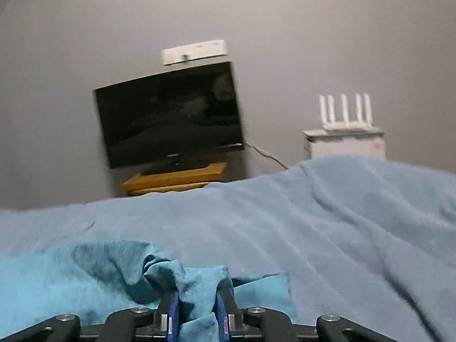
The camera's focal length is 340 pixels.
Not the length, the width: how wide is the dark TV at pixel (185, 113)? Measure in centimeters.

50.3 centimeters, roughly.

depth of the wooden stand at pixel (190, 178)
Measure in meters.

Depth: 1.757 meters.

